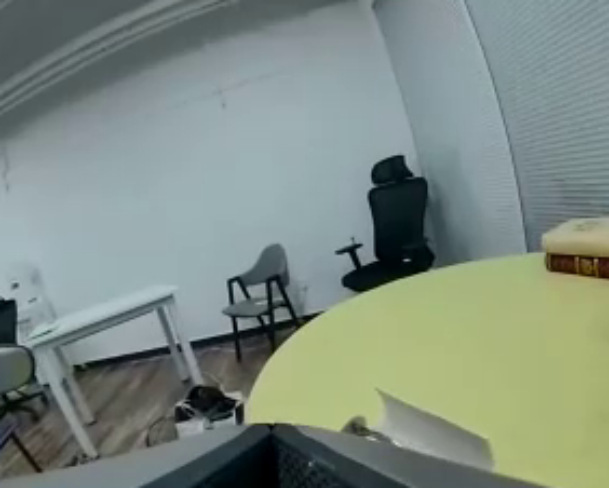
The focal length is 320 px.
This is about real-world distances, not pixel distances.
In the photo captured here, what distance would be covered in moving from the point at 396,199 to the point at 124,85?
8.401ft

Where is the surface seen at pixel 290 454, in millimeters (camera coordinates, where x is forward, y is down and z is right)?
(93, 68, -3)

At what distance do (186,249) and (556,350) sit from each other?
8.793 ft

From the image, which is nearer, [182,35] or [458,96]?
[458,96]

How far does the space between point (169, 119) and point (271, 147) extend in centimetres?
93.8

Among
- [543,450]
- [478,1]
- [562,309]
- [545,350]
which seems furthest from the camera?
[478,1]

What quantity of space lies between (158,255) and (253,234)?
34.78 inches

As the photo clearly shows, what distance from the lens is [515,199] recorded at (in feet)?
4.468

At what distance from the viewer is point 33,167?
8.523ft

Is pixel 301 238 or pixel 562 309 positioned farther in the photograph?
pixel 301 238

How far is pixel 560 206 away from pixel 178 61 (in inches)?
115.36

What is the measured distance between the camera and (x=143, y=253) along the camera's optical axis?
269.9 cm

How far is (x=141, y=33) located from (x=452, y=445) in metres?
2.996

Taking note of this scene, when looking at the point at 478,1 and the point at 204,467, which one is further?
the point at 478,1

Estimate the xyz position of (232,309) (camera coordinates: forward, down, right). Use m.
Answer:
(2.229, 0.467, -0.509)

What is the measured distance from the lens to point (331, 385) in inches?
19.89

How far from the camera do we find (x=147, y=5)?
6.393 feet

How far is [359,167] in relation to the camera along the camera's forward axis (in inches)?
102.21

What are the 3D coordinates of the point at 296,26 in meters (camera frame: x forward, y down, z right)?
(2.509, -1.855, -0.035)

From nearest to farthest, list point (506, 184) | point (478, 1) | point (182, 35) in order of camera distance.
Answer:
point (478, 1) → point (506, 184) → point (182, 35)

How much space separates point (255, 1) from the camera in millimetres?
2499

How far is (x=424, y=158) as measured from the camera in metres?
2.293

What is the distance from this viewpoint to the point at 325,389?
0.495m
